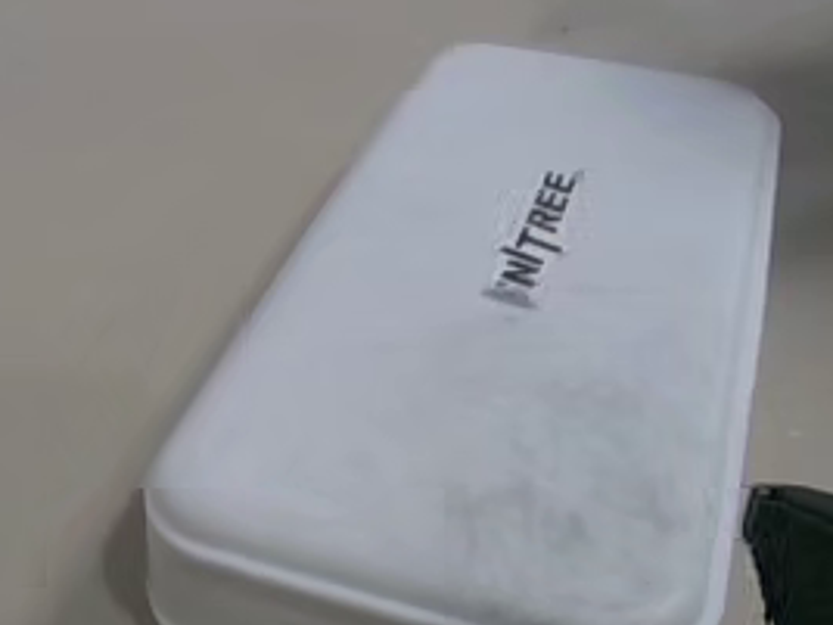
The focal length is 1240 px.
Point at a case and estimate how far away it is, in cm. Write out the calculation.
Location: (495, 393)
Edge pixels: (255, 305), (744, 459)
Size in pixels = sqrt((744 - 255)**2 + (459 - 305)**2) = 513 px
Actual size ~ 8.4 cm
Depth = focal length * actual size / size in pixels = 1240 * 8.4 / 513 = 20.3 cm
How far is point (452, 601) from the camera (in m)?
0.163
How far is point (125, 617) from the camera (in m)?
0.188
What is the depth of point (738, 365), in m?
0.205
